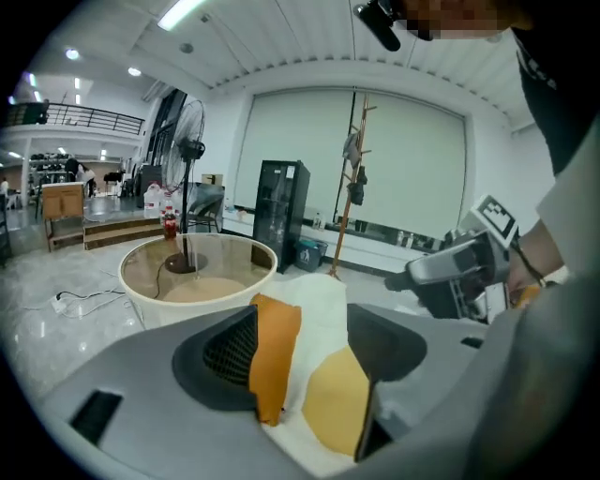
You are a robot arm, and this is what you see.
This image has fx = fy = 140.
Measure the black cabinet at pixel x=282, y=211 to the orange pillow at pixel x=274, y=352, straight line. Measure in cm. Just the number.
106
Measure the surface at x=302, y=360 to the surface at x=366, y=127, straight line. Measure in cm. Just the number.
234
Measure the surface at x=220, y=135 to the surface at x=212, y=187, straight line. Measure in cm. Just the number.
104
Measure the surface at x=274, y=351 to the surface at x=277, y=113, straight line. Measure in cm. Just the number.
272
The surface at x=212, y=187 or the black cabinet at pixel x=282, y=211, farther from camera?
surface at x=212, y=187
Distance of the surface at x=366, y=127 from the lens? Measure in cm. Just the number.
150
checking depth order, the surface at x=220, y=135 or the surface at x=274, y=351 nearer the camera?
surface at x=274, y=351
